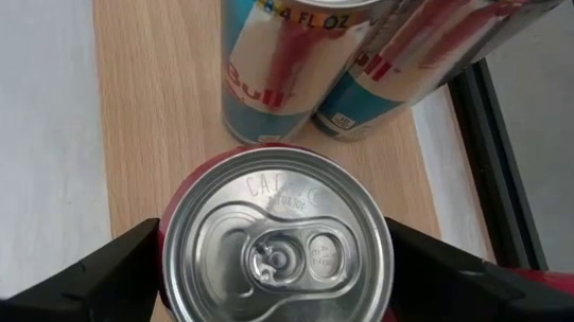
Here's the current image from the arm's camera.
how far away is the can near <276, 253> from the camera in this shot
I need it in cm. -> 9 centimeters
